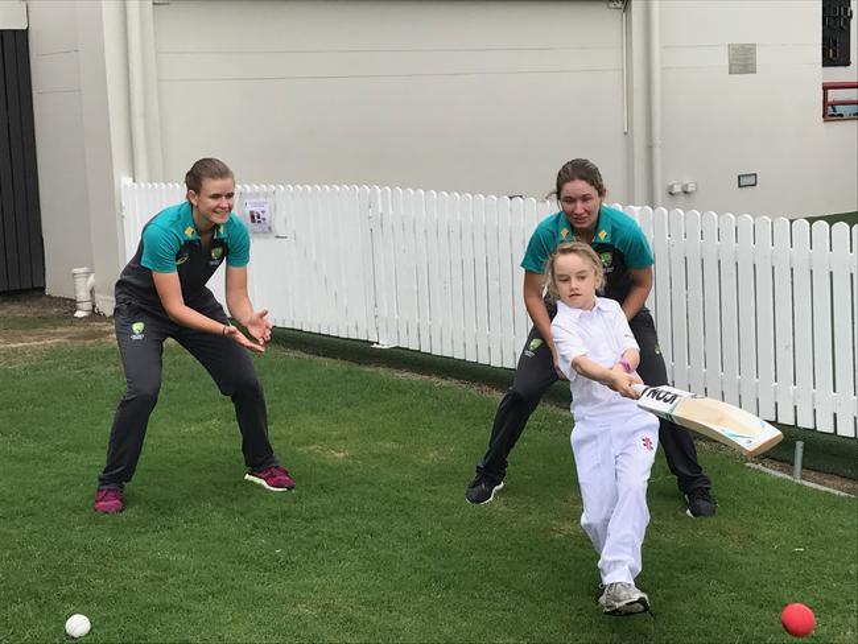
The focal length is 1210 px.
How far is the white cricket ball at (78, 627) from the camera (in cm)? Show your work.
Endpoints: (64, 626), (91, 626)
Actual size ≈ 10.2 cm
Size in the image = 91 − 64 = 27 px
Depth = focal length × actual size / size in the image = 1210 × 10.2 / 27 = 457.1 cm
